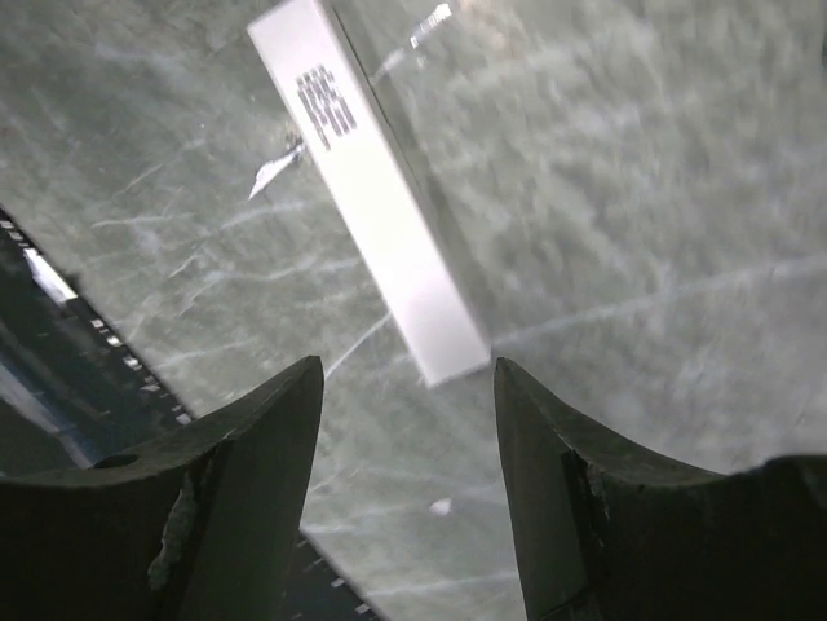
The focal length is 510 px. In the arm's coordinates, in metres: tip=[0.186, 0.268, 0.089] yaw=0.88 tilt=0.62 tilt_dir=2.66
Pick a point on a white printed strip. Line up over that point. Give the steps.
White printed strip: pixel (300, 42)
Where the gripper would land: (431, 318)
Offset right in the picture ≈ -0.046 m
Offset up in the picture ≈ 0.101 m
Picture right, in the arm's axes = (cos(yaw), sin(yaw)) = (cos(0.88), sin(0.88)) = (0.637, 0.771)
Picture up, in the arm's axes = (-sin(yaw), cos(yaw)) = (-0.771, 0.637)
Move = offset right * picture right + offset up * picture up = -0.046 * (0.637, 0.771) + 0.101 * (-0.771, 0.637) = (-0.107, 0.029) m
Goal = tip + move = (0.186, 0.268) + (-0.107, 0.029) = (0.079, 0.297) m
Distance to move = sqrt((-0.107)^2 + 0.029^2) = 0.111 m
Lined up already (within 0.02 m)? 0.111 >= 0.02, so no
